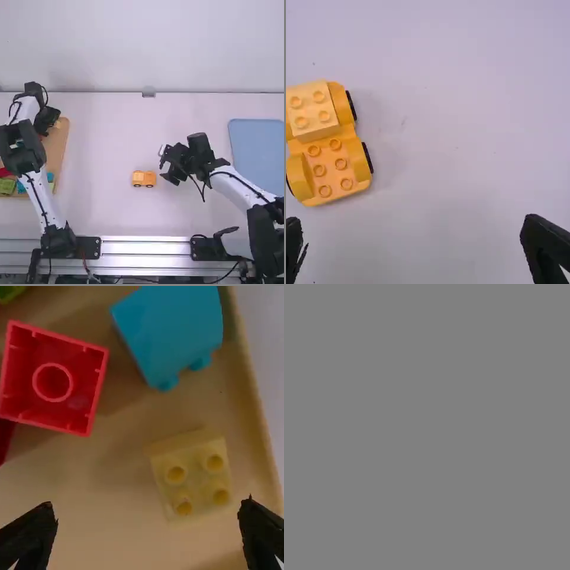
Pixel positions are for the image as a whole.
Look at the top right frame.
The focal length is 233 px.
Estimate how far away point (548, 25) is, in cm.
27.5
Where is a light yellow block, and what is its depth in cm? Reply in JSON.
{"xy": [312, 112], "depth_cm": 16.6}
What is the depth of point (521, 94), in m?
0.240
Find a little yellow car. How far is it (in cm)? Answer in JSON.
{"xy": [331, 163], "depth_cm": 17.4}
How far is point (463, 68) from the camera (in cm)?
24.0
